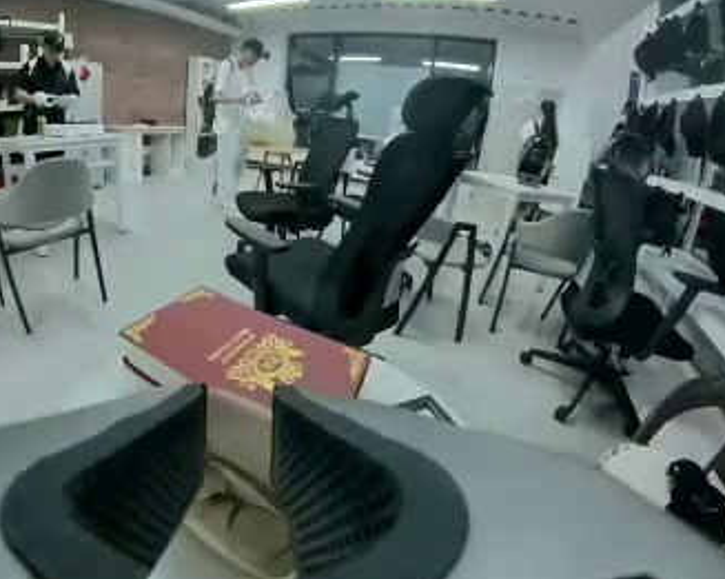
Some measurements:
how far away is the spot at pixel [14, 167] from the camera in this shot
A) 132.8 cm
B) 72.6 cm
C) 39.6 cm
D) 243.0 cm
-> A
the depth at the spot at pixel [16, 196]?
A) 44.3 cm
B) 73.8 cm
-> B
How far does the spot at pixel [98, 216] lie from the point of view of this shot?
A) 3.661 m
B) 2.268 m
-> B
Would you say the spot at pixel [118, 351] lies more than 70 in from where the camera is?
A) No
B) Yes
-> A
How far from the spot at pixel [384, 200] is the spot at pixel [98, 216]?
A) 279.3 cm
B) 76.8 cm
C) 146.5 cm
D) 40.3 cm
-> A
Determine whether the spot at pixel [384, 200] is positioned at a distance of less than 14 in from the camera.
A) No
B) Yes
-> A
